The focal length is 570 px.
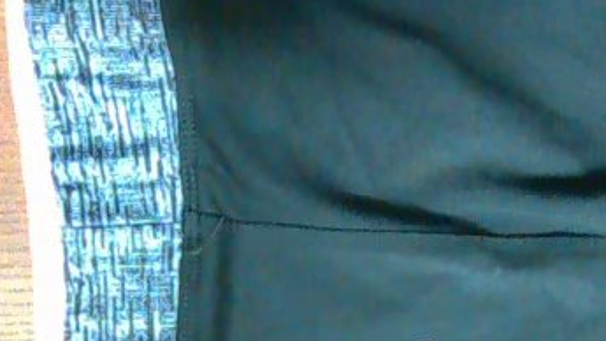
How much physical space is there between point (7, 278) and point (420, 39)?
15.8 cm

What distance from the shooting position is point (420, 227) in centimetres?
20.2

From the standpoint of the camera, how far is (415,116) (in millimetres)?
196

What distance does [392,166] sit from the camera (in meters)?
0.198

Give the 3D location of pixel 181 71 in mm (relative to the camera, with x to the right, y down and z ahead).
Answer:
(-38, -32, 192)

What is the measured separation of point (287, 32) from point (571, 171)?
4.49 inches

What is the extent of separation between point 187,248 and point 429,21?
112mm

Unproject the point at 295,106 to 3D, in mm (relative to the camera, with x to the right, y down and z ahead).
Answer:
(-2, -22, 195)

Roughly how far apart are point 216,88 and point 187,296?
7.2cm

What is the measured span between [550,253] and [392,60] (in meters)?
0.094

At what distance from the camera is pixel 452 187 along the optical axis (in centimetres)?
20.0

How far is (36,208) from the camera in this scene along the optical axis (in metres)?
0.198

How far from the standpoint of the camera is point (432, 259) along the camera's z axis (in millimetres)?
204

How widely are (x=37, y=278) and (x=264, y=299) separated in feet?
0.242

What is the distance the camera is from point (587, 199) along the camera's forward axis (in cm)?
20.1

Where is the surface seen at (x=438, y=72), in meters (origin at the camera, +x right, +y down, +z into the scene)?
(0.047, -0.034, 0.194)

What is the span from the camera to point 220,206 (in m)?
0.199

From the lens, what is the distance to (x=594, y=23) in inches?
7.56
